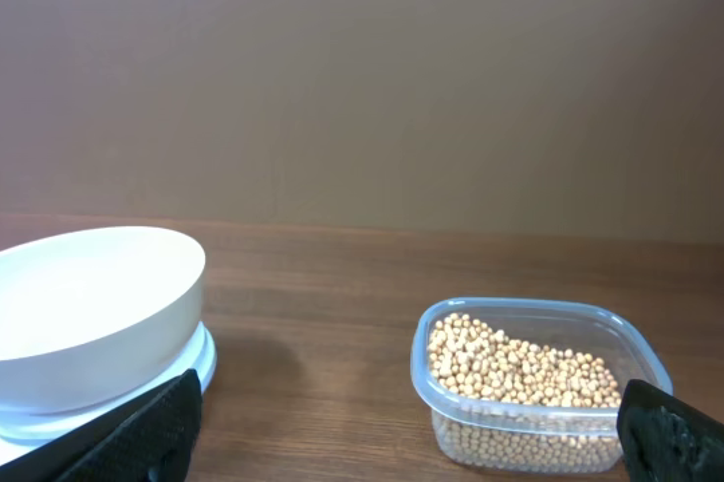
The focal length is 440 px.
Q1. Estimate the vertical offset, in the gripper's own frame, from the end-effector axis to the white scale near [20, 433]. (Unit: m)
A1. 0.15 metres down

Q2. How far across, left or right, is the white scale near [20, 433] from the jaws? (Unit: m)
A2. 0.24 metres to the left

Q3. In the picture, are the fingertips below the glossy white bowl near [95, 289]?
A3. yes

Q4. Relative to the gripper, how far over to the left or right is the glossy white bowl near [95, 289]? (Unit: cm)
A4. 27 centimetres to the left

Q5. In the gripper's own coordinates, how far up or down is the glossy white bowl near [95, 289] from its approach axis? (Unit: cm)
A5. 12 centimetres down

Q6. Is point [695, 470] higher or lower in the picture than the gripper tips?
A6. lower

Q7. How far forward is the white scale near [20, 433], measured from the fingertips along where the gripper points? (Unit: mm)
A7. 117 millimetres

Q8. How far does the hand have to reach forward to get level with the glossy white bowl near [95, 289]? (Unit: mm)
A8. 236 millimetres

